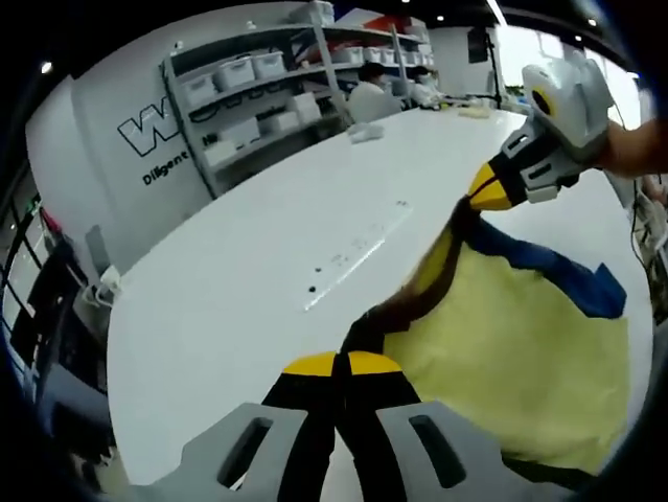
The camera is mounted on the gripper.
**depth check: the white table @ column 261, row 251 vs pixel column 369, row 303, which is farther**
white table @ column 261, row 251

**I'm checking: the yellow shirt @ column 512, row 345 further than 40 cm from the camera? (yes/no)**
No

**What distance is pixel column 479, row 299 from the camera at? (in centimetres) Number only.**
19.4

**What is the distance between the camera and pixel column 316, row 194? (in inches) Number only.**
19.4

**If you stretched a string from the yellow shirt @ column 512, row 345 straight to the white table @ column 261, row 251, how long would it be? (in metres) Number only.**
0.390

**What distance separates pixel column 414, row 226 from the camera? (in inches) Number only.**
13.1

